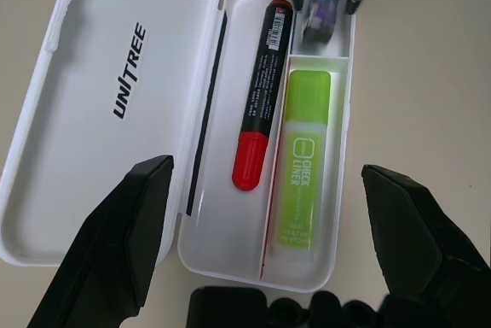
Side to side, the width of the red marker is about 1.7 cm.
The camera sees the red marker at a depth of 20.2 cm.
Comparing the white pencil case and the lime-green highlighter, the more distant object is the lime-green highlighter.
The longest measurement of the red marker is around 12.5 cm.
